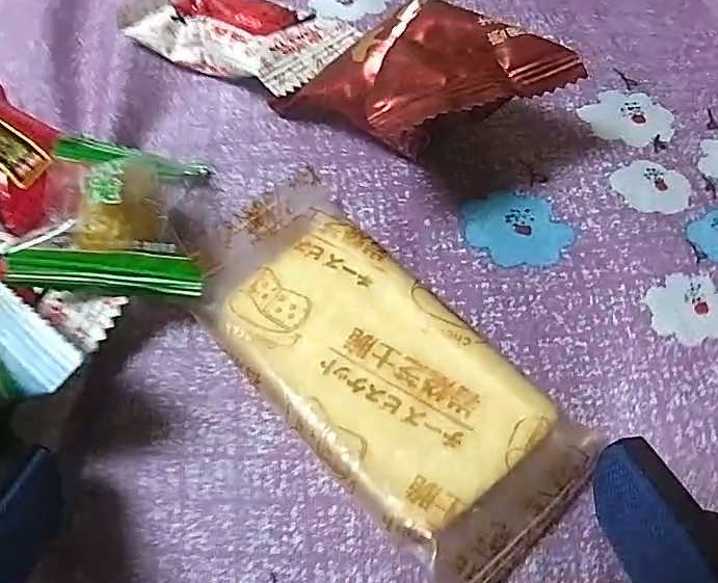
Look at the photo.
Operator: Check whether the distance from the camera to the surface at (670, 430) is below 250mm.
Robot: Yes
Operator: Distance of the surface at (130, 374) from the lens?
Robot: 132mm
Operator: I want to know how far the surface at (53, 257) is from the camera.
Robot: 121mm
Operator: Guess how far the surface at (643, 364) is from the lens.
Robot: 125mm
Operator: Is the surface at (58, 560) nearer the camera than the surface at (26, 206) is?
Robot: Yes
